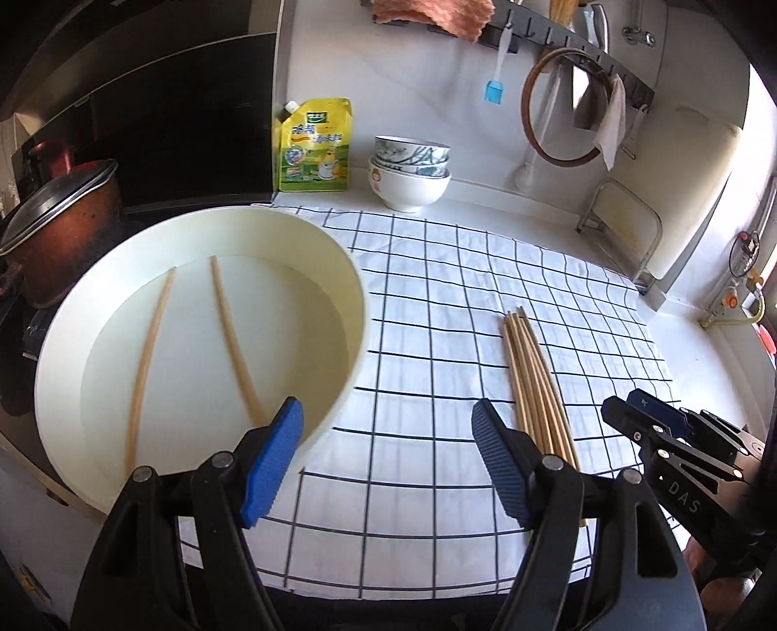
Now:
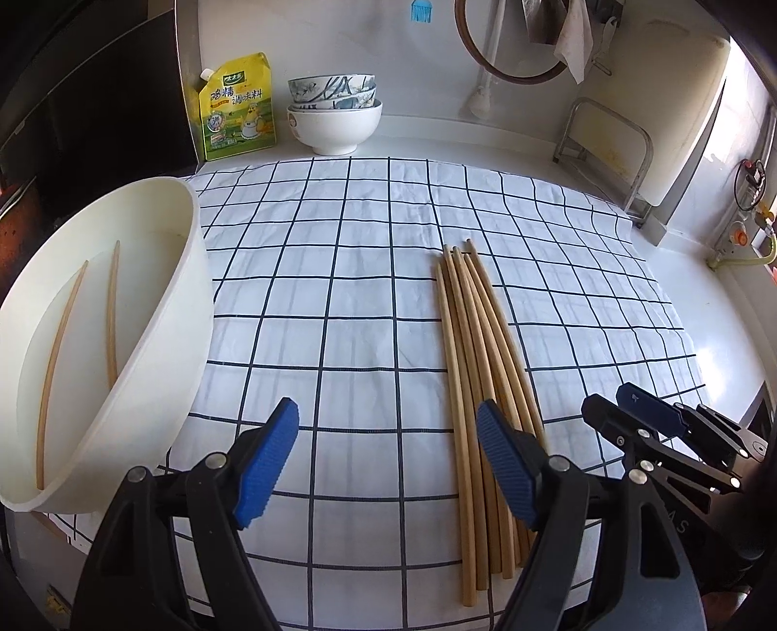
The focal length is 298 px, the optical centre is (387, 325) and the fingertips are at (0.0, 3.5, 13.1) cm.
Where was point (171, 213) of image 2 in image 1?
[277, 243]
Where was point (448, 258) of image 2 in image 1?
[511, 320]
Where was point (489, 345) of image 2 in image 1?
[541, 386]
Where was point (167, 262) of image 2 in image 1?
[279, 290]
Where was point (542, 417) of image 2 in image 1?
[572, 437]
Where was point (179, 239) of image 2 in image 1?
[286, 269]
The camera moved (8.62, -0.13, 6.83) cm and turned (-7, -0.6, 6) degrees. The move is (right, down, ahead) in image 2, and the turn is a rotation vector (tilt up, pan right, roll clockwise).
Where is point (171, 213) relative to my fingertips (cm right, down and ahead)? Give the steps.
Same point in image 1: (277, 243)
Lens distortion: too large to triangulate
Estimated depth ≈ 19.6 cm
Right of the camera ≈ -18.9 cm
Down from the camera ≈ -9.8 cm
Offset = (right, down, depth) - fingertips = (-18.9, -9.8, 19.6) - (0.0, 3.5, 13.1) = (-18.9, -13.3, 6.5) cm
Would the fingertips close on that exact spot? no
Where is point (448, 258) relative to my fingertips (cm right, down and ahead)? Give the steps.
Same point in image 1: (511, 320)
Lens distortion: too large to triangulate
Estimated depth ≈ 23.3 cm
Right of the camera ≈ 4.9 cm
Down from the camera ≈ -5.4 cm
Offset = (right, down, depth) - fingertips = (4.9, -5.4, 23.3) - (0.0, 3.5, 13.1) = (4.9, -8.9, 10.2) cm
Would the fingertips close on that exact spot? no
